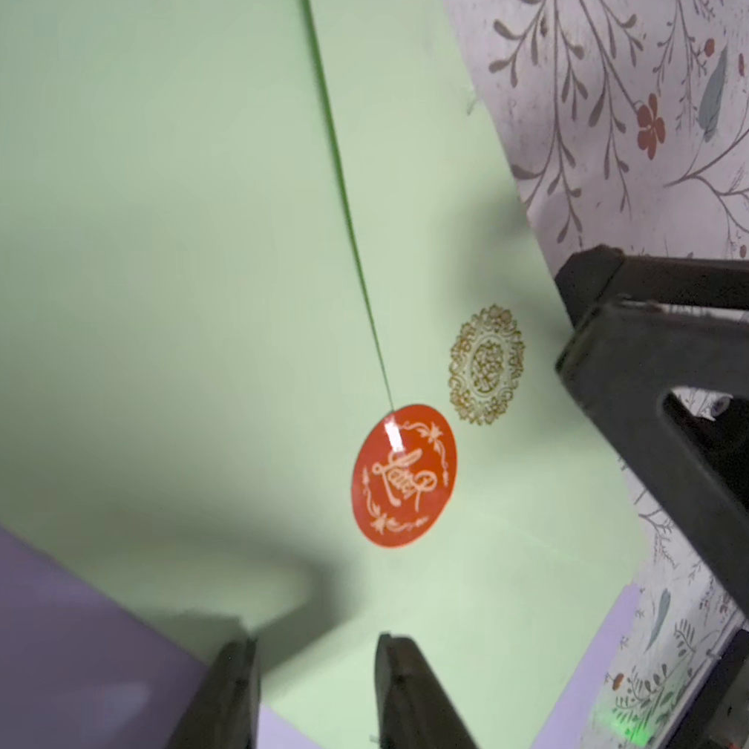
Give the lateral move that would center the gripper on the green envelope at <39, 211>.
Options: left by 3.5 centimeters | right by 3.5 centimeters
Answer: left by 3.5 centimeters
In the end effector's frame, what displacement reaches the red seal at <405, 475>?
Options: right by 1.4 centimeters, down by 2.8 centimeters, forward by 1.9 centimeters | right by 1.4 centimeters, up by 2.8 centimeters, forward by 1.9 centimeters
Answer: right by 1.4 centimeters, up by 2.8 centimeters, forward by 1.9 centimeters
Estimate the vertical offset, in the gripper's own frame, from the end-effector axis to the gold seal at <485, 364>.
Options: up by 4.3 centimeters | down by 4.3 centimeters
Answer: up by 4.3 centimeters
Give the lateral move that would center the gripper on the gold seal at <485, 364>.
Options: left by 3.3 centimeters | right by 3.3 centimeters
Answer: right by 3.3 centimeters
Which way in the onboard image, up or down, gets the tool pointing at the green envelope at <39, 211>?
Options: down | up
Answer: up
